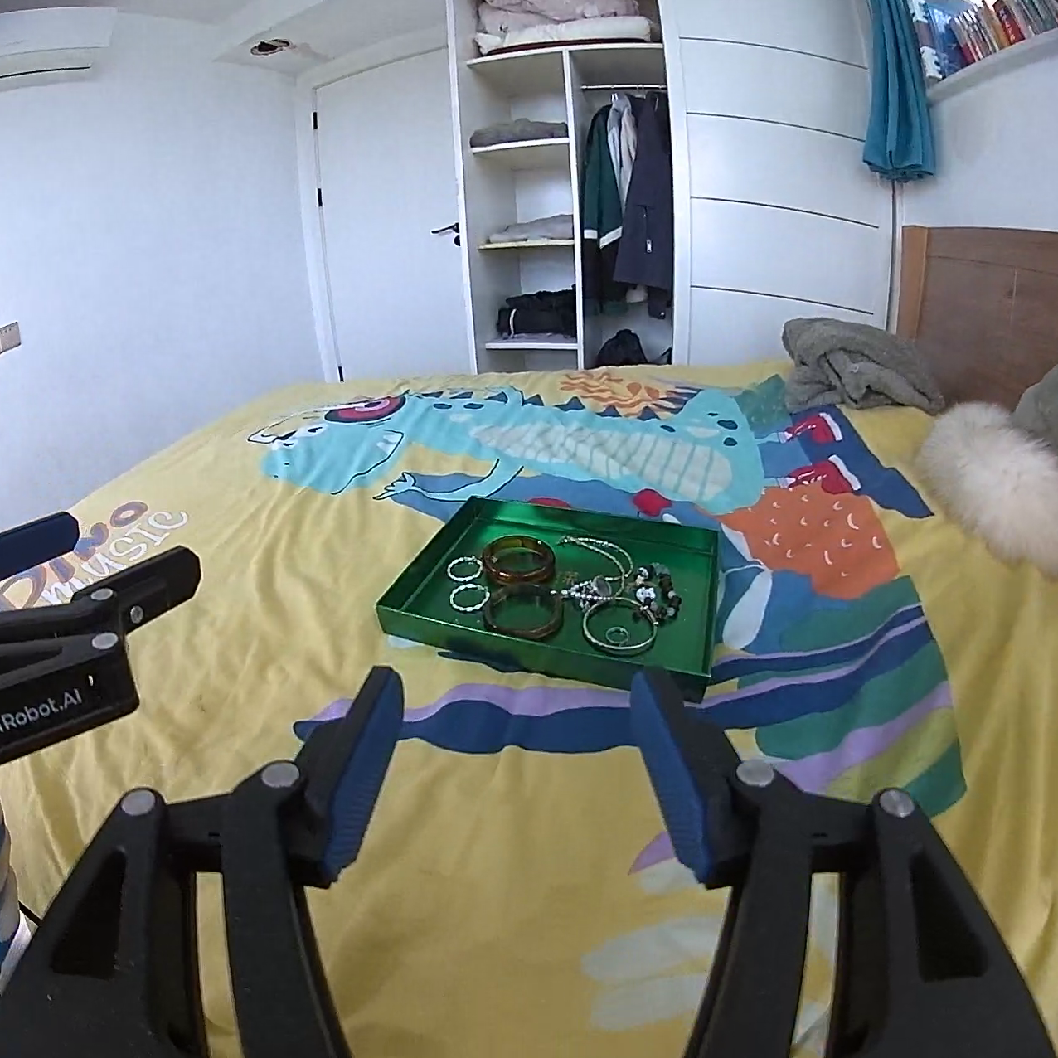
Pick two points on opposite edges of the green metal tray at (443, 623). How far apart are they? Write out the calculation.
Real span ≈ 31.2 cm
Edge pixels: (406, 568), (715, 616)
Span in the image = √((715 − 406)² + (616 − 568)²) = 313 px
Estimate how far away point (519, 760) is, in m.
0.35
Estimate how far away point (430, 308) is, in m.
2.26
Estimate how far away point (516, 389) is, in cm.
112.3
